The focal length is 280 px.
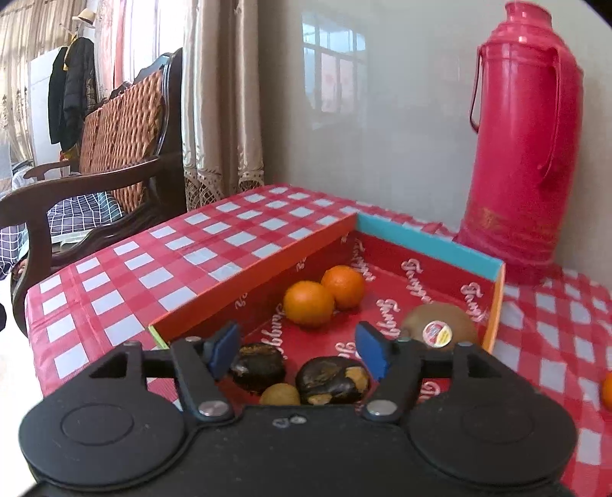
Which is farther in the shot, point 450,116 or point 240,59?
point 240,59

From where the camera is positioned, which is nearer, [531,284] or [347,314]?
[347,314]

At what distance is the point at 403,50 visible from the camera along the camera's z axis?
370 mm

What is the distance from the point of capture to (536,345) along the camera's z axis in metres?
0.19

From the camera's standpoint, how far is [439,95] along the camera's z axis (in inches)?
14.57

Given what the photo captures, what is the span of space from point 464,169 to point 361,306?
31.8cm

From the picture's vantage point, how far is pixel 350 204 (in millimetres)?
493

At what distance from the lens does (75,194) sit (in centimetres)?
48.2

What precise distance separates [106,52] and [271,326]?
6.623 feet

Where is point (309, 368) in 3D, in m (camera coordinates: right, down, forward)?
(0.007, 0.066, 0.165)

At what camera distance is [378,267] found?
12.00 inches

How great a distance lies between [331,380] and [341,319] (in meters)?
0.09

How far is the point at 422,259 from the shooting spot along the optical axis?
0.882ft

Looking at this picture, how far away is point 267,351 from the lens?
17.7 cm

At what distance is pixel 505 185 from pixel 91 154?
1.79 metres

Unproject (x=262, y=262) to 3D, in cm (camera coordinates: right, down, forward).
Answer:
(-2.7, 0.2, 21.2)

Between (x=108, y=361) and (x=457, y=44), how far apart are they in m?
0.55

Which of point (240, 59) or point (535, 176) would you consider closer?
point (535, 176)

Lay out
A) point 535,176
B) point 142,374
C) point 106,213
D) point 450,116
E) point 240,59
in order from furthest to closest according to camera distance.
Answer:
1. point 106,213
2. point 240,59
3. point 450,116
4. point 535,176
5. point 142,374

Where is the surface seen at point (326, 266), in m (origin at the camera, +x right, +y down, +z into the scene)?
(0.027, 0.007, 0.282)

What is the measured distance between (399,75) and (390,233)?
32.3 centimetres

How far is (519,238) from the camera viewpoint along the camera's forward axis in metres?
0.25

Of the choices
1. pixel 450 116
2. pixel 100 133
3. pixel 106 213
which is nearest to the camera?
pixel 450 116
